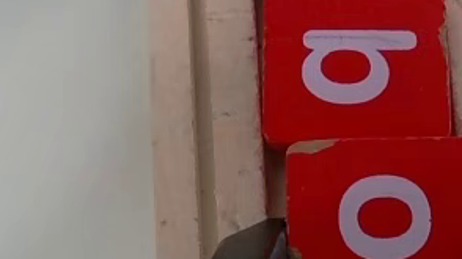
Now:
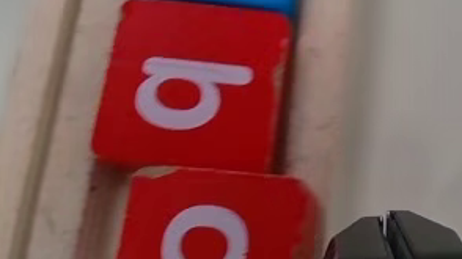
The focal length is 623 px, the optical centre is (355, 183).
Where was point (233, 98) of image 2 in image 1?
moved
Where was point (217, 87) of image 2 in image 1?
moved
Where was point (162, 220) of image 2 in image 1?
moved
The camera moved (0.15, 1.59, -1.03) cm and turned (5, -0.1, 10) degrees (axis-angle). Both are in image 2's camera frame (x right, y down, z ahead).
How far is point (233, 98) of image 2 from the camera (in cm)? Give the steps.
Same point in image 1: it moved, so can't triangulate
Depth ~ 10.6 cm
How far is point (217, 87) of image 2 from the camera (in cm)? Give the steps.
Same point in image 1: it moved, so can't triangulate
Depth ~ 10.6 cm
